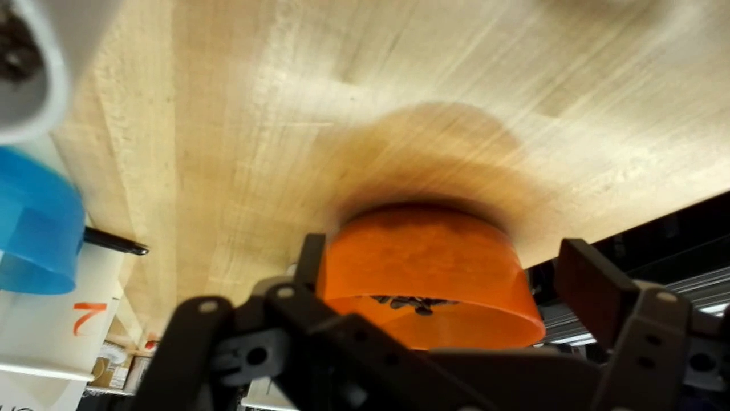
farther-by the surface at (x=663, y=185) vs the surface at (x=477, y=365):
7.2 cm
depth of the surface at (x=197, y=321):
9.9 cm
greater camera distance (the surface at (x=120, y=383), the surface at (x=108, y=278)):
the surface at (x=120, y=383)
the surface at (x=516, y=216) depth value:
19.9 cm
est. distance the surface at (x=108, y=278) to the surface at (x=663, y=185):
33.7 cm
